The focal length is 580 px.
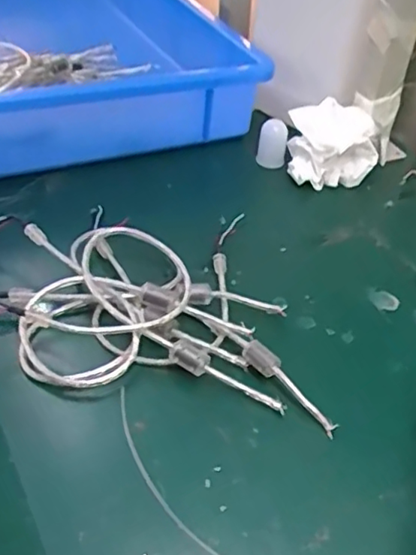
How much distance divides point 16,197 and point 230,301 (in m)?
0.219

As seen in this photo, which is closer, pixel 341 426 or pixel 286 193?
pixel 341 426

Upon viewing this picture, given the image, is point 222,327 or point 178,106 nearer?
point 222,327

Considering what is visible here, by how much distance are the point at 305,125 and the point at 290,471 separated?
1.154 ft

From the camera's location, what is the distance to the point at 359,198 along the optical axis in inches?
22.90

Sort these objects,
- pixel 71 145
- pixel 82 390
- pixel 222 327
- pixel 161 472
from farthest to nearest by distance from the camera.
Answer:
pixel 71 145, pixel 222 327, pixel 82 390, pixel 161 472

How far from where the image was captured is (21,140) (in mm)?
512

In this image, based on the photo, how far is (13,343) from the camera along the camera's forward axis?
1.366 ft

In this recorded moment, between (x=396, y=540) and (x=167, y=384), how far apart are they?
0.582 ft

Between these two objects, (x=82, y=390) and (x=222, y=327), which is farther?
(x=222, y=327)

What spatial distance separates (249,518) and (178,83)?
0.388 m

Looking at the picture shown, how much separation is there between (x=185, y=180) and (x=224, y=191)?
4.0 centimetres

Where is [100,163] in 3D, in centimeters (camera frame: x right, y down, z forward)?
(-9.8, -10.3, 56.7)

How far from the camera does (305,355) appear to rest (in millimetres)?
415

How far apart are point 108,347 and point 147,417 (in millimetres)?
61

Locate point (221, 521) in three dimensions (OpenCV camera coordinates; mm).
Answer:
(7, 143, 324)

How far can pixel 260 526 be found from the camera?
323 mm

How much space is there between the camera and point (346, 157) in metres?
0.574

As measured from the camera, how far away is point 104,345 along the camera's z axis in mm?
405

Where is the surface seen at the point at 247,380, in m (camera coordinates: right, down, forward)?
(0.028, 0.072, 0.397)

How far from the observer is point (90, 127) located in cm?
53.7

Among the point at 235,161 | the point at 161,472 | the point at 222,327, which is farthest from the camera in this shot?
the point at 235,161

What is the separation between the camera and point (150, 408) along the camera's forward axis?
0.378 meters
